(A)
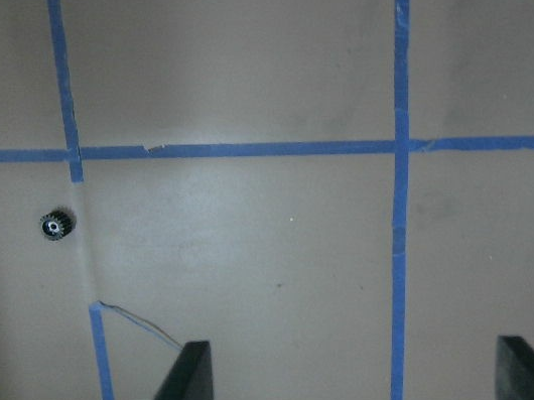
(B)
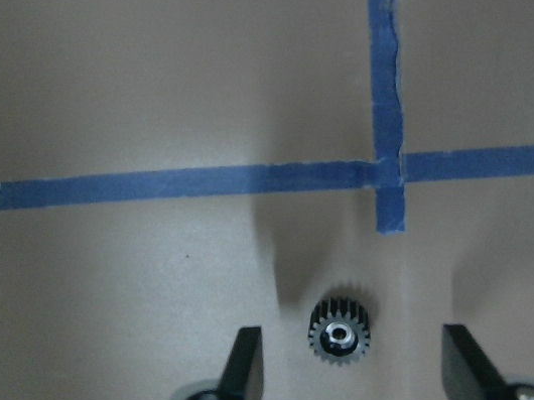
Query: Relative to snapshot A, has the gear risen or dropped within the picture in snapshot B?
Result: dropped
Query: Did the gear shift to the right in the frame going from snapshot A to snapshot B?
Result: yes
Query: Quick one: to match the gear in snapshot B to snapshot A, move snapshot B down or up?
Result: up
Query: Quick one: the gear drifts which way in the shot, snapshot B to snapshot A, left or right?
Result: left
